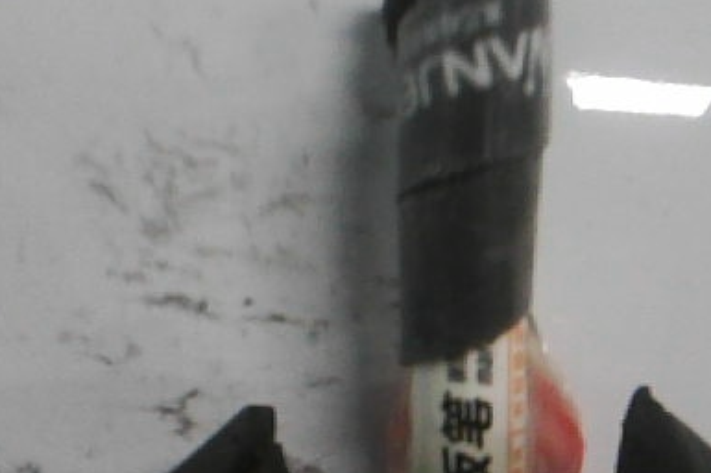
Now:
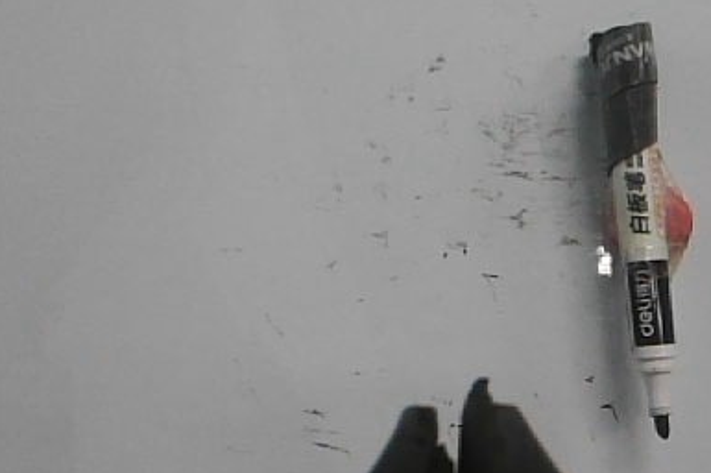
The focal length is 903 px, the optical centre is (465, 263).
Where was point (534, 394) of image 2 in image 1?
out of view
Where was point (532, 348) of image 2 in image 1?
out of view
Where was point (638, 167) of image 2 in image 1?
[478, 383]
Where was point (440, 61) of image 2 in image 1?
out of view
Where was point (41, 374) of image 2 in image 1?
out of view
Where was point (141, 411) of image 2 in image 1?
out of view
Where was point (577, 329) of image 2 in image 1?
out of view
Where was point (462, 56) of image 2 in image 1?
out of view
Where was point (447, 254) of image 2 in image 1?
out of view
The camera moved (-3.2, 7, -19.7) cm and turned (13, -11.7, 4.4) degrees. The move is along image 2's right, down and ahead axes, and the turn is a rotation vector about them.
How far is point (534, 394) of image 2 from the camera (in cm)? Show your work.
Match in image 1: out of view, so can't triangulate
Depth by eye ≈ 32.2 cm
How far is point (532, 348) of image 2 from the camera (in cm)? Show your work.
Match in image 1: out of view, so can't triangulate
Depth by eye ≈ 32.3 cm
